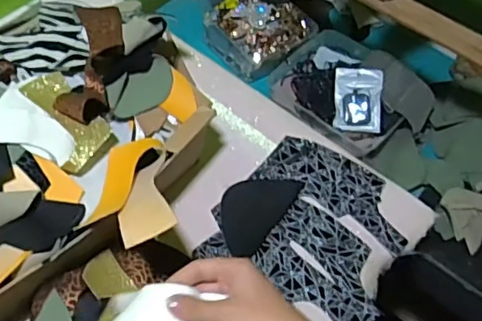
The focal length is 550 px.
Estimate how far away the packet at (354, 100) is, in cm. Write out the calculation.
Endpoints: (357, 68), (357, 132)
Physical size ≈ 10.0 cm
Size in pixels = 132 - 68 = 64 px
Distance from the camera = focal length · physical size / size in pixels = 550 · 10.0 / 64 = 85.9 cm
